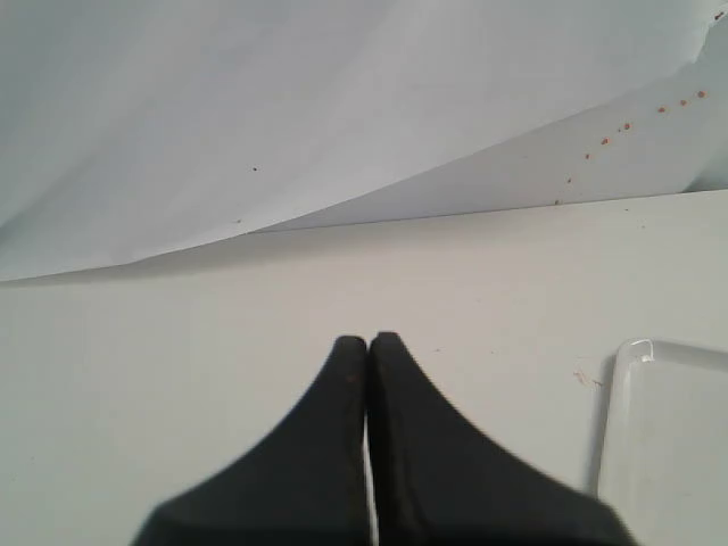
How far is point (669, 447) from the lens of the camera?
351mm

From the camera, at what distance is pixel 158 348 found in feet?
1.676

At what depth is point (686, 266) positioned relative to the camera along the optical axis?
1.799 feet

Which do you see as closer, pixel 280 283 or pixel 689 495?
pixel 689 495

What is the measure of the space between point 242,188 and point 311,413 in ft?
1.807

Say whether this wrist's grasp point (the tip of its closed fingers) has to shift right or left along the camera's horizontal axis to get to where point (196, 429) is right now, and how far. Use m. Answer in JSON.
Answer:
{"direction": "left", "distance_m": 0.123}

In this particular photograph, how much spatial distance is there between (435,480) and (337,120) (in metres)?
0.545

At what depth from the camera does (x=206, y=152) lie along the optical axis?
599mm

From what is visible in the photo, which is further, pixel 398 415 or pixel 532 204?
pixel 532 204

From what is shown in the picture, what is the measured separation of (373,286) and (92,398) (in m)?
0.271

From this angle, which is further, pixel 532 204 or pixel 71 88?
pixel 532 204

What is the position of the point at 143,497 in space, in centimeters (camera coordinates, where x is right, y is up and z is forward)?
(-13.9, -15.9, 36.0)

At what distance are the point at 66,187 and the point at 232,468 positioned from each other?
2.142ft

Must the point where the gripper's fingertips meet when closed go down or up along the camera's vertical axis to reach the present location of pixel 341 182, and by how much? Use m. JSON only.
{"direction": "up", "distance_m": 0.103}

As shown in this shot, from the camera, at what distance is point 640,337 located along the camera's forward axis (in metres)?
0.456

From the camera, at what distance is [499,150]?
26.55 inches

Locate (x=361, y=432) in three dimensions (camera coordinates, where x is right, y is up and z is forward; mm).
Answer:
(0, -26, 80)

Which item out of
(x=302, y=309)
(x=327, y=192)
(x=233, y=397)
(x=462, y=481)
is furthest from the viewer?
(x=327, y=192)

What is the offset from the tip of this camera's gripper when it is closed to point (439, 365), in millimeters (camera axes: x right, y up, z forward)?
(60, -62, 327)

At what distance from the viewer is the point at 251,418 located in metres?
0.415

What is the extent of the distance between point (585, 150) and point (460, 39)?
232 millimetres

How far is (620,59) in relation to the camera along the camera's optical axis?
1.847ft

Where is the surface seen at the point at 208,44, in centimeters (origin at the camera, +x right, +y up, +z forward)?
(-15.1, 20.0, 55.6)

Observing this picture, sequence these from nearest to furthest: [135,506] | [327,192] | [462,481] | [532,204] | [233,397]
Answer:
[462,481]
[135,506]
[233,397]
[327,192]
[532,204]

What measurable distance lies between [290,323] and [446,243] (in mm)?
216

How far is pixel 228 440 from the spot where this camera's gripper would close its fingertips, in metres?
0.312

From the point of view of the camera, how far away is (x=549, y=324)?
48.3cm
